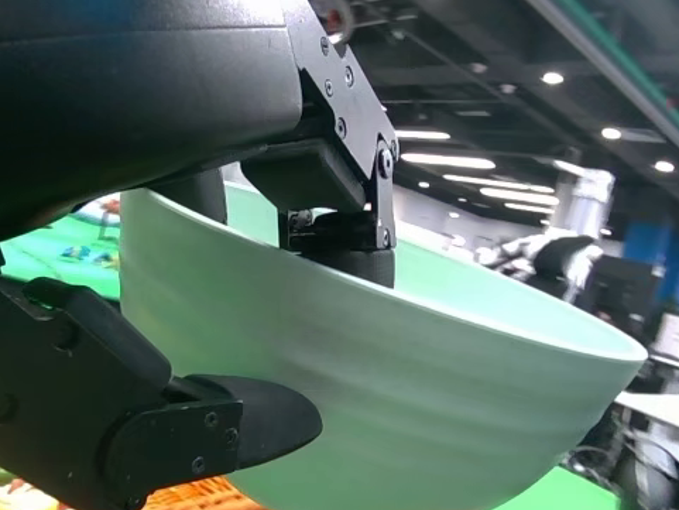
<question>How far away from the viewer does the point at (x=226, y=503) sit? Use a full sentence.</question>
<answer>Seen from the camera, the point at (x=226, y=503) lies at a depth of 0.30 m.</answer>
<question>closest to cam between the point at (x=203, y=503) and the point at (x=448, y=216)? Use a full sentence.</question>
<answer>Depth-wise, of the point at (x=203, y=503) and the point at (x=448, y=216), the nearer is the point at (x=203, y=503).</answer>
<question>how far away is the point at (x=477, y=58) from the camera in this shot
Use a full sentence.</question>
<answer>The point at (x=477, y=58) has a depth from the camera of 5.34 m.</answer>
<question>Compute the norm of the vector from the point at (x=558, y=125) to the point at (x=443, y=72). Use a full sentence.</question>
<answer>The distance of the point at (x=558, y=125) from the point at (x=443, y=72) is about 1.47 m.</answer>
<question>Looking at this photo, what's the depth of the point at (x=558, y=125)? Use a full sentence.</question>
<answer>Relative to the camera, the point at (x=558, y=125) sits at a depth of 6.16 m.</answer>
